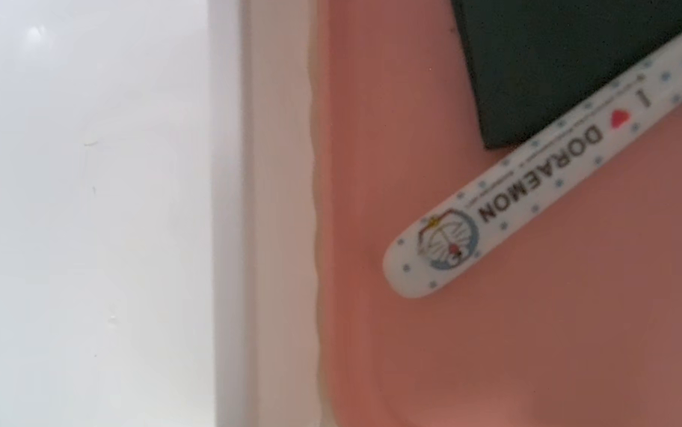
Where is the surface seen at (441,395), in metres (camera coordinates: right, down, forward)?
(0.025, 0.043, 0.122)

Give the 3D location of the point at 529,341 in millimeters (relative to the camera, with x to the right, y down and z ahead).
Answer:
(45, 29, 118)

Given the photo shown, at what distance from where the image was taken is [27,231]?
0.173 metres

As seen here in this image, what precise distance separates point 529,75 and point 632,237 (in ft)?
0.137

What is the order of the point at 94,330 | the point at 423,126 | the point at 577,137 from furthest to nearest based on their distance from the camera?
the point at 94,330, the point at 423,126, the point at 577,137

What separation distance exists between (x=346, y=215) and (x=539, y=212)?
4.8 cm

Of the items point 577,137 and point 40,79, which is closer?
point 577,137

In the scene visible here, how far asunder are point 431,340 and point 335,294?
2.7cm

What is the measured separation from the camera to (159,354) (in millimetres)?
153

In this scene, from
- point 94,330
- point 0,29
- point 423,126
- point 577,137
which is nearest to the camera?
point 577,137

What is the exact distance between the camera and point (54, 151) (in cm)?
17.3

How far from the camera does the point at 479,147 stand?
0.418ft

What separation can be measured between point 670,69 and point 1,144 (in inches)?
7.85

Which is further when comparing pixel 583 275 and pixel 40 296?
pixel 40 296

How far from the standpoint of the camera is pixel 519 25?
122 millimetres

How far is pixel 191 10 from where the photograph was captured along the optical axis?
0.538 feet

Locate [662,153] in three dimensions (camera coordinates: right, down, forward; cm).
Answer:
(7.2, -1.2, 11.6)

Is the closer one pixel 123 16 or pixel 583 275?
pixel 583 275

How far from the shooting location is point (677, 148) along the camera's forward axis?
0.116 m

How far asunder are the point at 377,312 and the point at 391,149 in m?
0.039

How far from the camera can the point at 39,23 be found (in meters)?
0.180

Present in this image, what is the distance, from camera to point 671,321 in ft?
0.364

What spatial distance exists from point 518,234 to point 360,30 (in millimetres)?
65
